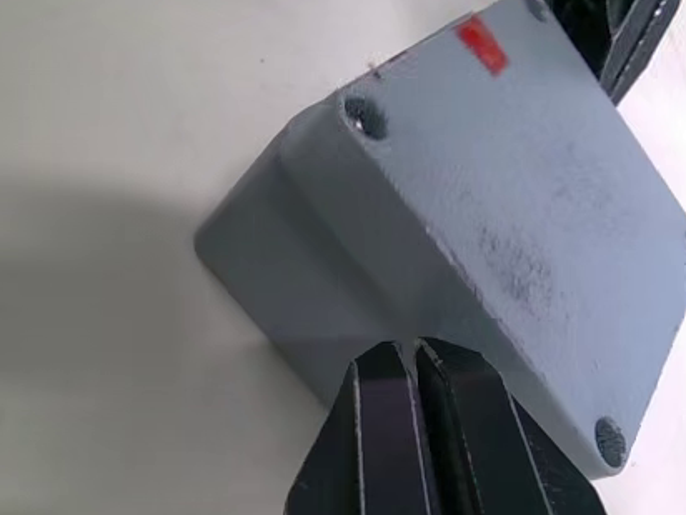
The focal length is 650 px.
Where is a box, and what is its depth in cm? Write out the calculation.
Location: (307, 270)
Edge pixels: (341, 87), (616, 473)
Size in pixels = sqrt((616 - 341)^2 + (473 - 87)^2) = 474 px
Actual size ≈ 7.3 cm
Distance from the camera = focal length * actual size / size in pixels = 650 * 7.3 / 474 = 10.0 cm
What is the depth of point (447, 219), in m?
0.097
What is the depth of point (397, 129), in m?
0.098
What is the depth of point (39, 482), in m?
0.097
